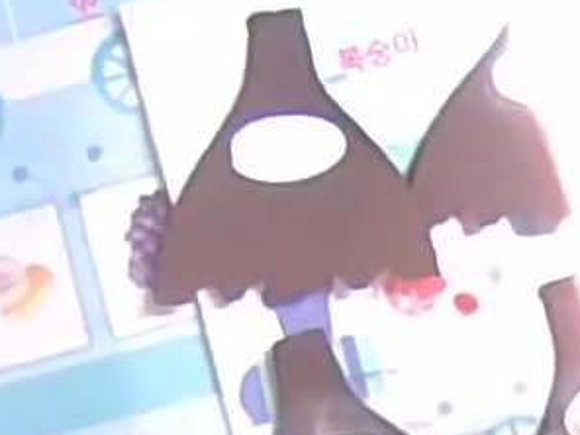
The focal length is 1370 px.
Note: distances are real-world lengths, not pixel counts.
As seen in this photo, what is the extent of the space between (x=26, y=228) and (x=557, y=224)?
0.776 ft

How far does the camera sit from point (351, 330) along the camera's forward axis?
1.949 ft

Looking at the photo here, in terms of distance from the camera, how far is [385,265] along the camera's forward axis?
59.1 cm

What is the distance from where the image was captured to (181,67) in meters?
0.613

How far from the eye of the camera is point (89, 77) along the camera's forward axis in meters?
0.623

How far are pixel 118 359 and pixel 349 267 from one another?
0.112m

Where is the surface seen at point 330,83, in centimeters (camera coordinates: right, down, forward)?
(1.8, -5.8, 59.9)

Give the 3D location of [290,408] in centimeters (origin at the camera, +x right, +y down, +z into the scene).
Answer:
(0.0, 8.4, 59.7)

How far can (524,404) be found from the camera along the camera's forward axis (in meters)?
0.582

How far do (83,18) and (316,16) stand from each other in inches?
4.28

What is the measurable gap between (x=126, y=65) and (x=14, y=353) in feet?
0.454

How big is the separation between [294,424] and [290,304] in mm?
53

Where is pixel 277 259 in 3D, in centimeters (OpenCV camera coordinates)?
(-0.5, 1.9, 60.0)

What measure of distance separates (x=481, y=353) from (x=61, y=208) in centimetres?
19.8

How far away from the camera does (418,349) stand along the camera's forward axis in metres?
0.589

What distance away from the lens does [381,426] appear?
590 millimetres

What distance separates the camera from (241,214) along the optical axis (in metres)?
0.603

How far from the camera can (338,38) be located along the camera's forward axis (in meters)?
0.604
